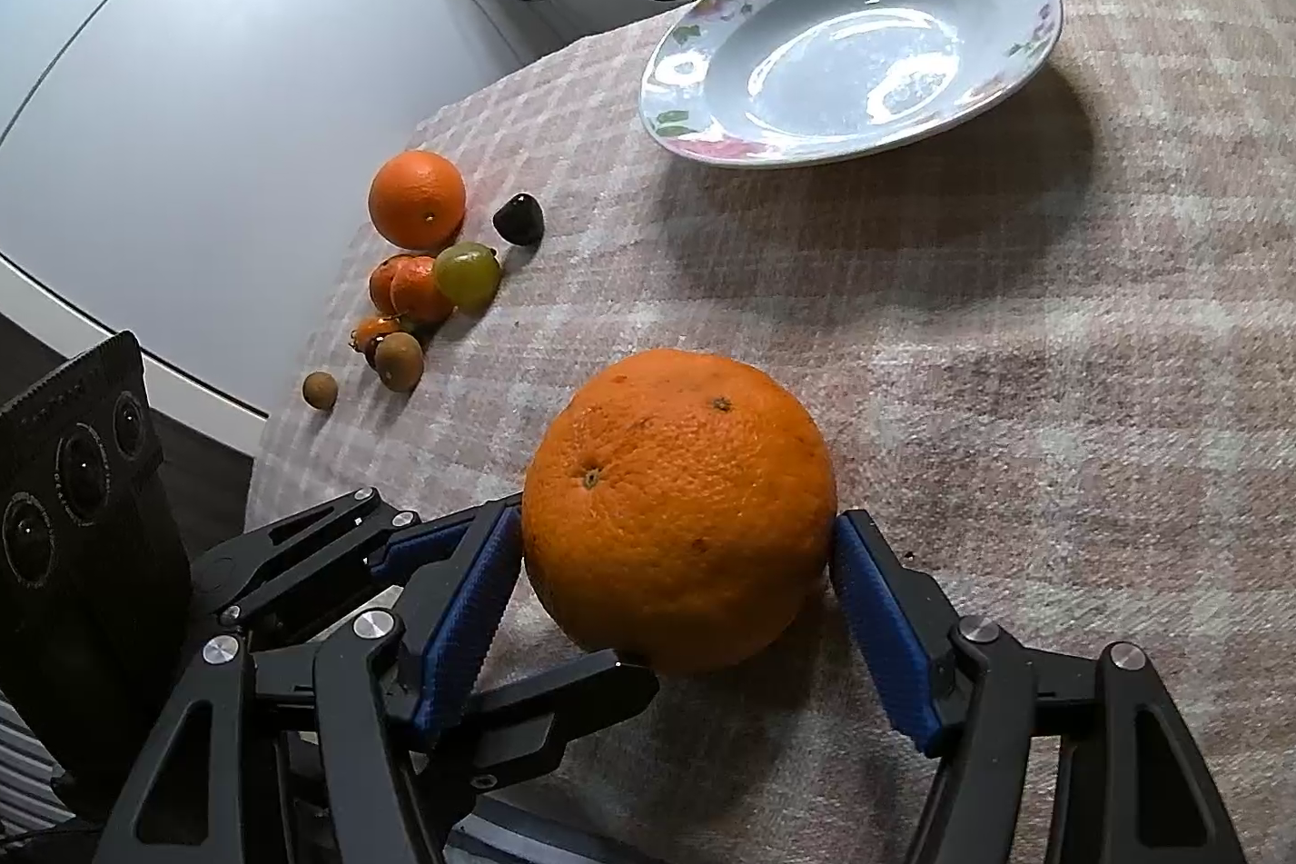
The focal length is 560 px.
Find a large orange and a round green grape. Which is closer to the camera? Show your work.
Large orange: pixel (677, 488), depth ~ 9.9 cm
Round green grape: pixel (466, 271), depth ~ 26.0 cm
Compare the depths: 9.9 < 26.0
Answer: large orange
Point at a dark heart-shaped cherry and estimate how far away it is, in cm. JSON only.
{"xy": [517, 222], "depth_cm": 26.4}
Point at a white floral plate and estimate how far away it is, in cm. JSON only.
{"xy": [875, 37], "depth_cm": 20.2}
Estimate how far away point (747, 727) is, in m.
0.12
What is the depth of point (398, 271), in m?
0.28
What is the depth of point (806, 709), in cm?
11.6
